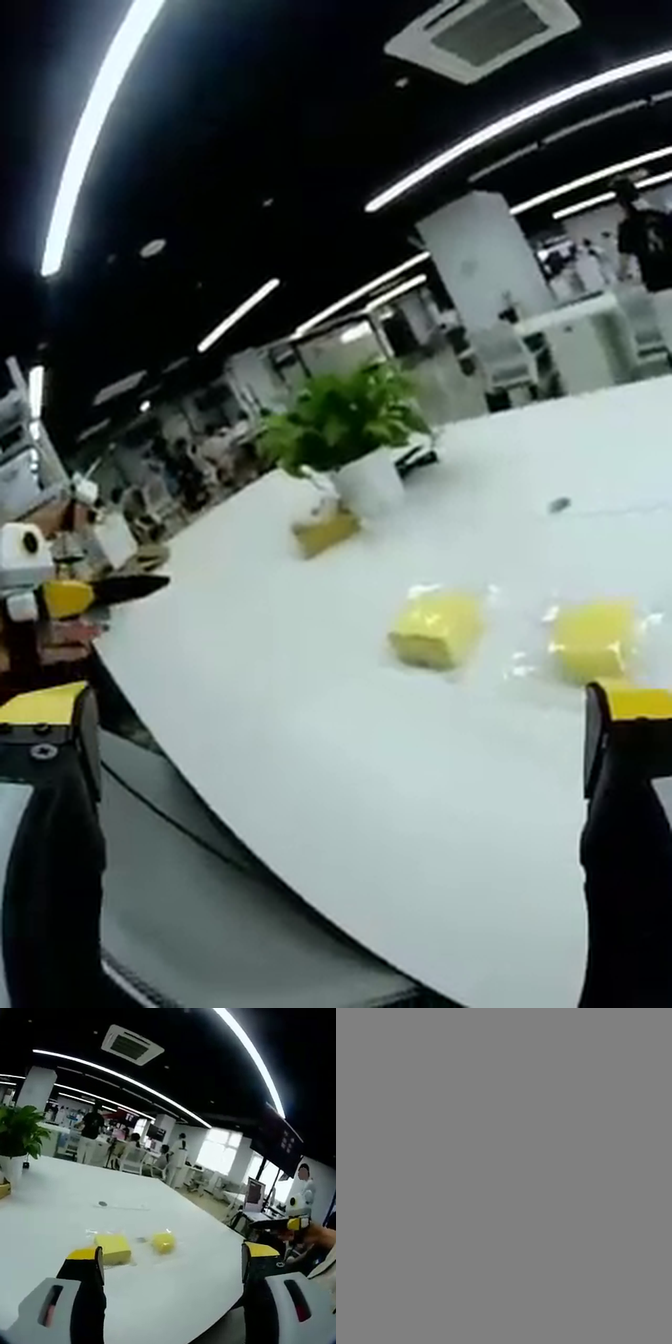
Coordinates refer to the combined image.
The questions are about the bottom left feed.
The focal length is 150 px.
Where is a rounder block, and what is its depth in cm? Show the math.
Position in the image: (163, 1241)
Endpoints: (151, 1243), (175, 1243)
Apparent span = 175 − 151 = 24 px
Real span ≈ 7.7 cm
Distance = focal length × real span ÷ apparent span = 150 × 7.7 ÷ 24 = 48.1 cm
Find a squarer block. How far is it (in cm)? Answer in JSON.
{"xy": [113, 1247], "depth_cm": 33.7}
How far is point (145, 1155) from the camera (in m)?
2.906
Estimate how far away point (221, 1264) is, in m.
0.474
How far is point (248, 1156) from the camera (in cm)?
481.9
